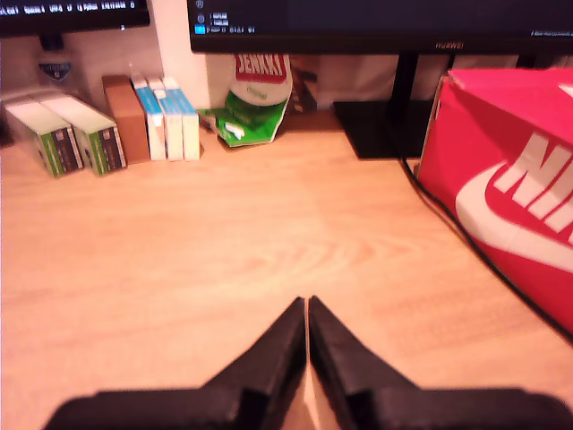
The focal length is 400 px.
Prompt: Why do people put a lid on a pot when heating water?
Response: A lid keeps the heat in, so the water boils sooner.

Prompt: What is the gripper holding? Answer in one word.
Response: Nothing

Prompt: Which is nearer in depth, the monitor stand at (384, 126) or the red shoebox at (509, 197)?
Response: the red shoebox

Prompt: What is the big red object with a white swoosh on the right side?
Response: A Nike shoebox

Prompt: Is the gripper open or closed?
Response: The gripper looks closed, with its two dark fingertips together.

